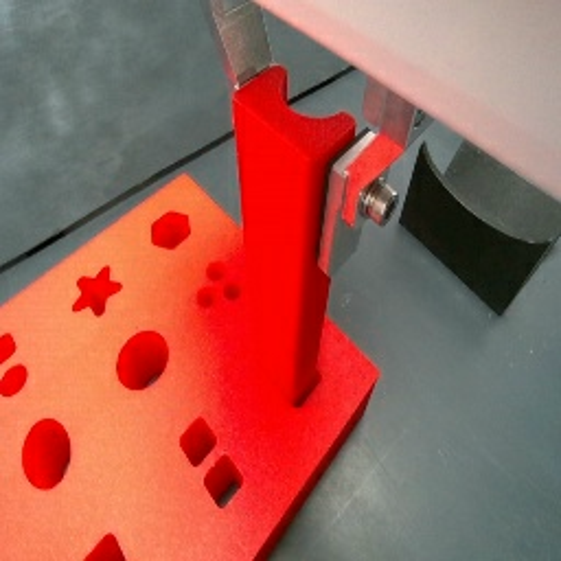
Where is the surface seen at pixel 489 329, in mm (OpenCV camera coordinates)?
(195, 32, 308)

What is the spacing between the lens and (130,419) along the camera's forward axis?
0.220 metres

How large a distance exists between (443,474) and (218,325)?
185 mm

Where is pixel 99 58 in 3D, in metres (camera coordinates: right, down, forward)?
(-0.190, -0.183, 0.370)

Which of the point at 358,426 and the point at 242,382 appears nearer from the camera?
the point at 242,382

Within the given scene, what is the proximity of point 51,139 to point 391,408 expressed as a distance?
385mm

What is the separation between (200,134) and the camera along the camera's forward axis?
42.2 centimetres

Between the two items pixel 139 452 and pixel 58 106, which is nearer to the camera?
pixel 139 452

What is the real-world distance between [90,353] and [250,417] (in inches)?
4.75

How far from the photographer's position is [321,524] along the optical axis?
23.6 centimetres

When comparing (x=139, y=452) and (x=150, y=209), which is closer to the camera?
(x=139, y=452)

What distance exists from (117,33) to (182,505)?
37.2 cm

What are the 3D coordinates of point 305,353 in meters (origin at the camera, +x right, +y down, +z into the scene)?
(0.018, 0.030, 0.191)

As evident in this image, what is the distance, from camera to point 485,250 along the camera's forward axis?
0.301 m

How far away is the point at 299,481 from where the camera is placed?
7.98 inches

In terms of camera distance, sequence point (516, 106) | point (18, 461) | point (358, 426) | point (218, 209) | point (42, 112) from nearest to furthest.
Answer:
point (516, 106)
point (18, 461)
point (358, 426)
point (218, 209)
point (42, 112)

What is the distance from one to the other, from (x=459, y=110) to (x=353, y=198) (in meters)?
0.047

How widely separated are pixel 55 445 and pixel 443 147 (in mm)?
469

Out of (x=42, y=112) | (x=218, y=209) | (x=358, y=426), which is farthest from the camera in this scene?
(x=42, y=112)

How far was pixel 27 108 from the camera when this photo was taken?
0.343 metres

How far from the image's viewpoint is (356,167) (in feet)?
0.371

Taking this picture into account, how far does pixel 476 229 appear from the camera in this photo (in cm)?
30.0

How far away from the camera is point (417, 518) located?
0.237 m
